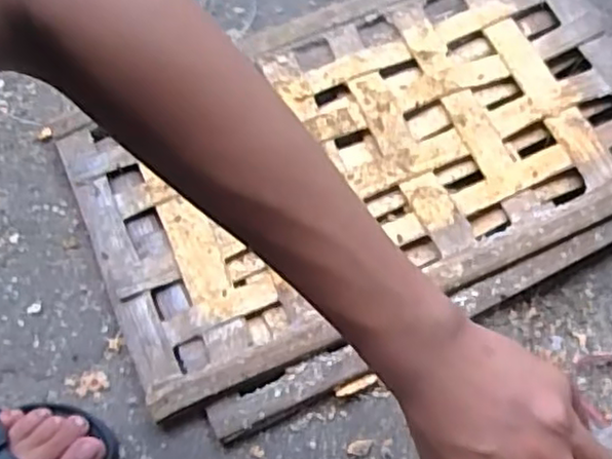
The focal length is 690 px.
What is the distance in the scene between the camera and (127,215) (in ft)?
2.185

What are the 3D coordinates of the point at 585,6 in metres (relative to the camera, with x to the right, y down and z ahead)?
(0.299, -0.238, 0.718)

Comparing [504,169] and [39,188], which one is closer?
[504,169]

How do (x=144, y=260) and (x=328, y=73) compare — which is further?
(x=328, y=73)

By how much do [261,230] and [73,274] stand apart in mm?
401

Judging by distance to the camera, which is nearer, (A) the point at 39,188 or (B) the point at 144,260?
(B) the point at 144,260

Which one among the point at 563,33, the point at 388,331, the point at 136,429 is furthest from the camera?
the point at 563,33

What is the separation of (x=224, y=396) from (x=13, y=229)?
0.271m

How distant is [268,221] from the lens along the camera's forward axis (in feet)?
1.026

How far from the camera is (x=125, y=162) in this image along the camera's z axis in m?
0.690

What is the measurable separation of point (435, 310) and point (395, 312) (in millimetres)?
21

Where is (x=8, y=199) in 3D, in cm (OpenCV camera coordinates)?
(-28.2, -2.7, 71.3)

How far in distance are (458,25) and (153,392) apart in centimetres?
47.2

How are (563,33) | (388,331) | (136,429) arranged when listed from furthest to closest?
(563,33), (136,429), (388,331)

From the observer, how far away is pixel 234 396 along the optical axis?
58.1 centimetres

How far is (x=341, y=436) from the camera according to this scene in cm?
56.7

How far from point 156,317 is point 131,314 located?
2.1 centimetres

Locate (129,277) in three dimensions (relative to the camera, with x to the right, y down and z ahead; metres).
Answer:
(-0.152, 0.043, 0.630)

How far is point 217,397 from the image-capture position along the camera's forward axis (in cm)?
58.5

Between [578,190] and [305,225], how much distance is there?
1.368 ft

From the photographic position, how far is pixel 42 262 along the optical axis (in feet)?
2.210

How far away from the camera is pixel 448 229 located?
61.3 centimetres

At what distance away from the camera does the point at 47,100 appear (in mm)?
776
